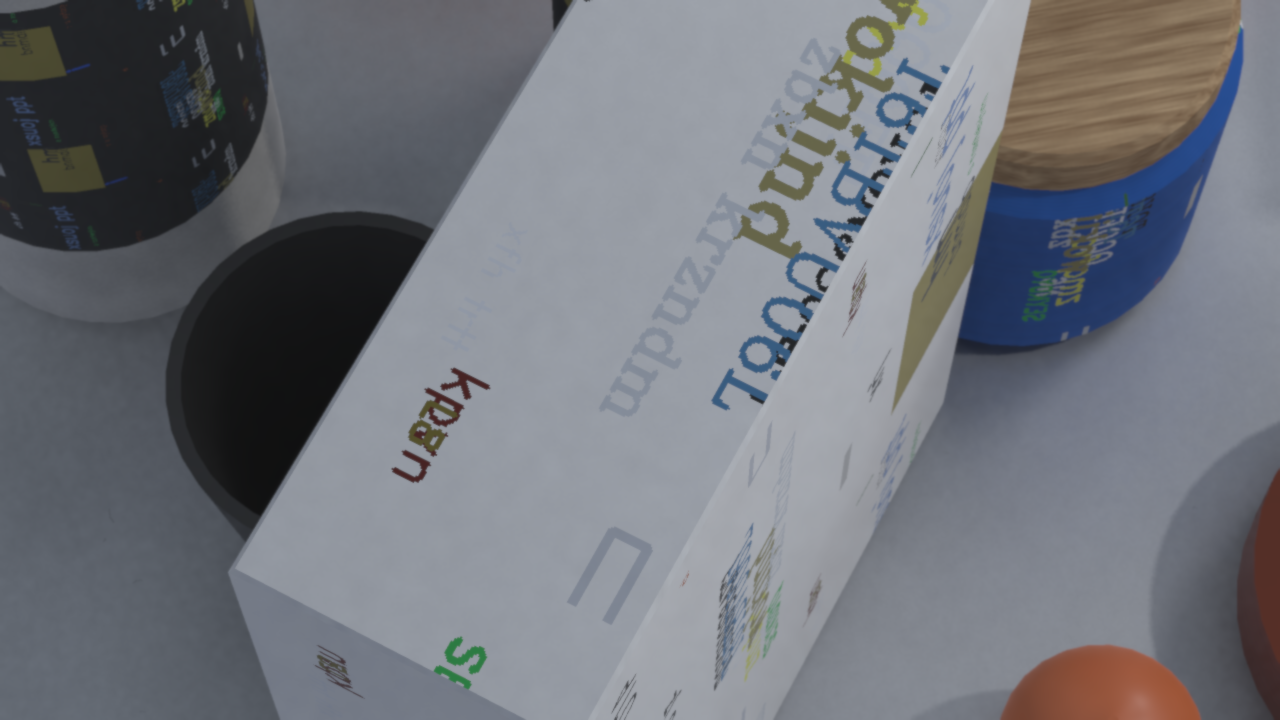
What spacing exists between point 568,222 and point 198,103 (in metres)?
0.19

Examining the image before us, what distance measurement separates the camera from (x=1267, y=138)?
2.637ft

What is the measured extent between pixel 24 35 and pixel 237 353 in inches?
3.52

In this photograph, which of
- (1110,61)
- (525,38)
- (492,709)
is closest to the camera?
(492,709)

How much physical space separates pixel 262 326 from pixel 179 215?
0.143ft

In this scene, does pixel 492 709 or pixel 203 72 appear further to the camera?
pixel 203 72

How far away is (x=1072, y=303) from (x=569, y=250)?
0.24 meters

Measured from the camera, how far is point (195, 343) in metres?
0.69

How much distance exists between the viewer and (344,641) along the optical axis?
0.53 meters

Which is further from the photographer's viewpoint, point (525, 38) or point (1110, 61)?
point (525, 38)

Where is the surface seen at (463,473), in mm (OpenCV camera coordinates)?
(-26, 17, 531)

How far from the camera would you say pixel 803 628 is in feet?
2.38

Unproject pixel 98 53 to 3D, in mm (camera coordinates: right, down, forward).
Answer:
(-102, -58, 671)

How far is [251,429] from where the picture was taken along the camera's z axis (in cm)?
73.8

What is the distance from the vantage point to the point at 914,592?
2.509 feet

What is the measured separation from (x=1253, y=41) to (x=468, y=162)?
0.593ft

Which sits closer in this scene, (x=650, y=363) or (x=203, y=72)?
(x=650, y=363)

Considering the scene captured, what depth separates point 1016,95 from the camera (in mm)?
703

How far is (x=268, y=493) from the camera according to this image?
75.7 cm

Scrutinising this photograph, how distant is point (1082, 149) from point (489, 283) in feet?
0.64

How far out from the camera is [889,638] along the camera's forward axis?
0.76 metres

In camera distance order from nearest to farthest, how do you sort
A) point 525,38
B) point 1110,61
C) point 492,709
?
1. point 492,709
2. point 1110,61
3. point 525,38

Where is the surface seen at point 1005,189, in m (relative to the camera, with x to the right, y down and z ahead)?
(0.073, -0.034, 0.714)
